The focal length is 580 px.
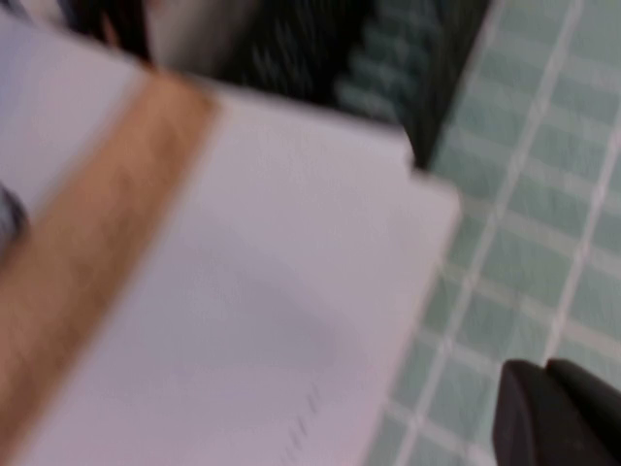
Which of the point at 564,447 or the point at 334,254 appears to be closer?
the point at 564,447

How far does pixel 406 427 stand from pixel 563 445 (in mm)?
223

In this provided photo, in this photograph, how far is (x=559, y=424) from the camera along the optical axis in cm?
8.7

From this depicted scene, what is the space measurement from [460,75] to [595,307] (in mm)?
168

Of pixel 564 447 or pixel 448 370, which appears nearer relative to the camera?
pixel 564 447

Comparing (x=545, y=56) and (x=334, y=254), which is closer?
(x=334, y=254)

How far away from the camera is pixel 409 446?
291mm

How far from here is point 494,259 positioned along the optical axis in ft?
1.097

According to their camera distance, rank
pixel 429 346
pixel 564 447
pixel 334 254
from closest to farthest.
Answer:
pixel 564 447
pixel 334 254
pixel 429 346

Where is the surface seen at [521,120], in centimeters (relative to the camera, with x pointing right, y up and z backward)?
(13.9, 7.6, -37.5)

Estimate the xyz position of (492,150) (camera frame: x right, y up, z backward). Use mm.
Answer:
(118, 55, -366)

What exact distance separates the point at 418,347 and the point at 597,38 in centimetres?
25.2

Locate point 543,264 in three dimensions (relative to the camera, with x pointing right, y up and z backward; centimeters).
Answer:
(13.6, -1.4, -33.2)

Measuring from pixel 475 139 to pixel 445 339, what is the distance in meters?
0.133

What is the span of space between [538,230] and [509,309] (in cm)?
5.3

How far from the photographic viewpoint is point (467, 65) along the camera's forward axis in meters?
0.394

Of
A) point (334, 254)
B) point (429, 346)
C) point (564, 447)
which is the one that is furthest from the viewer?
point (429, 346)

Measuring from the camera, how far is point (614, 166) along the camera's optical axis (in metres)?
0.358

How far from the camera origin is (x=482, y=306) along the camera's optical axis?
1.058ft

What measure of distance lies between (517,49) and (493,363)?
21.8cm

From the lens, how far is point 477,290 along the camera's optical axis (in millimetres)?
326

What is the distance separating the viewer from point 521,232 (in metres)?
0.341

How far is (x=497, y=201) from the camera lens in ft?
1.152
